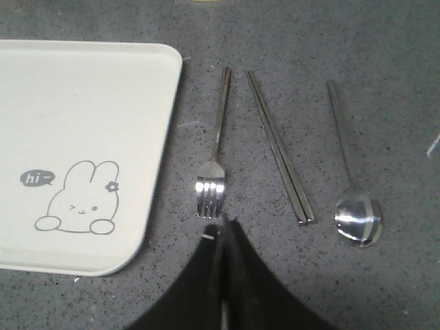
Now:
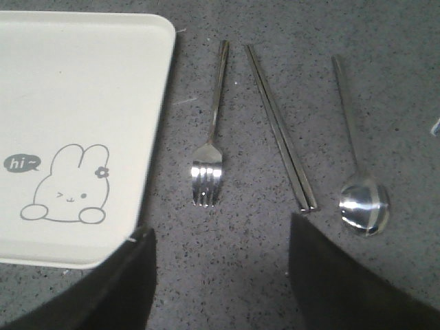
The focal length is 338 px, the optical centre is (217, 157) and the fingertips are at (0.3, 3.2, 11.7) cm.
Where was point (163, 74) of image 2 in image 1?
[170, 98]
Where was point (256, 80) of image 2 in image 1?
[256, 103]
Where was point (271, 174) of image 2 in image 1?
[271, 188]
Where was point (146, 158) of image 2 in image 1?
[154, 174]
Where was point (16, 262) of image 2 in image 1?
[30, 269]
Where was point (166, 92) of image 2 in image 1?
[172, 114]
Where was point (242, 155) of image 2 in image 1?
[243, 171]
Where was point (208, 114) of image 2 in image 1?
[211, 134]
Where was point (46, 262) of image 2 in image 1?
[58, 269]
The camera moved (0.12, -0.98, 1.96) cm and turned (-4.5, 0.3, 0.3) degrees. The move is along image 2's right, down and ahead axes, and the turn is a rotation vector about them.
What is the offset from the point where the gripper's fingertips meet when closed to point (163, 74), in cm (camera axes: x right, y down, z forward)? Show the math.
Same point in image 1: (170, 98)
Lens distortion: small
With the camera's turn undone = (170, 98) rotated by (4.5, -0.3, -0.3) degrees = (167, 70)
Disparity in x = 167 - 163 = 4 px, too small to triangulate
Depth ≈ 32.2 cm
Right of the camera = (x - centre x) × depth / focal length = (163 - 217) × 32.2 / 338 = -5.1 cm
Down from the camera = (y - centre y) × depth / focal length = (74 - 157) × 32.2 / 338 = -7.9 cm
Offset = (right, down, depth) - fingertips = (-5.1, -7.9, 32.2) - (0.3, 3.2, 11.7) = (-5.4, -11.1, 20.5) cm
Between the fingers? no
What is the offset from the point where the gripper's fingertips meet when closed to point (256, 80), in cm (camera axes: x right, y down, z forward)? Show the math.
Same point in image 1: (256, 103)
Lens distortion: small
With the camera's turn undone = (256, 103) rotated by (4.5, -0.3, -0.3) degrees = (254, 75)
Disparity in y = 75 - 80 = -5 px, too small to triangulate
Depth ≈ 32.6 cm
Right of the camera = (x - centre x) × depth / focal length = (256 - 217) × 32.6 / 338 = 3.8 cm
Down from the camera = (y - centre y) × depth / focal length = (80 - 157) × 32.6 / 338 = -7.4 cm
Offset = (right, down, depth) - fingertips = (3.8, -7.4, 32.6) - (0.3, 3.2, 11.7) = (3.5, -10.6, 20.9) cm
Between the fingers? no
